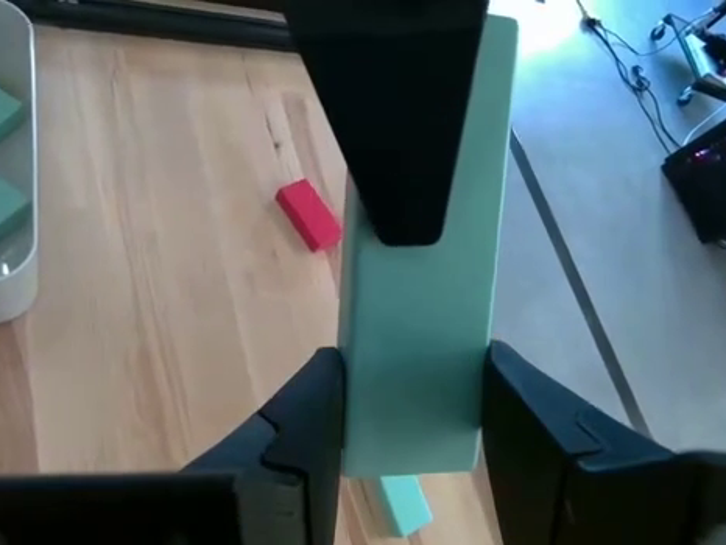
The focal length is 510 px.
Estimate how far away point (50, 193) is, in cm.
36.2
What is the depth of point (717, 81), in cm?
284.8
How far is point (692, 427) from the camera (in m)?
1.861
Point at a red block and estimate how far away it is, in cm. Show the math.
Location: (296, 196)
Edge pixels: (289, 186), (330, 245)
Span in pixels = sqrt((330 - 289)^2 + (245 - 186)^2) = 72 px
True span ≈ 6.2 cm
Depth = focal length * true span / span in pixels = 510 * 6.2 / 72 = 43.9 cm
